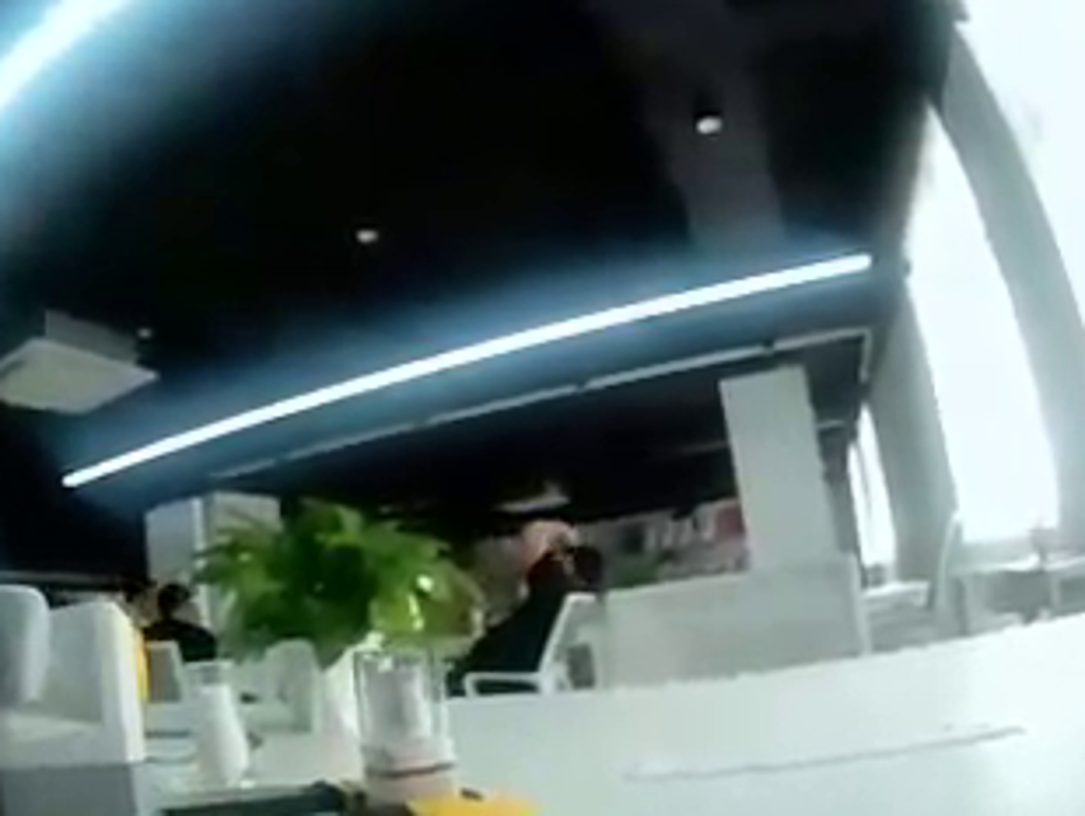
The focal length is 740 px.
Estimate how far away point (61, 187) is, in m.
2.484
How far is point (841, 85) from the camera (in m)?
2.377
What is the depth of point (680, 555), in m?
5.391
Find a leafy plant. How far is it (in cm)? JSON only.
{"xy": [334, 579], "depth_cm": 92.4}
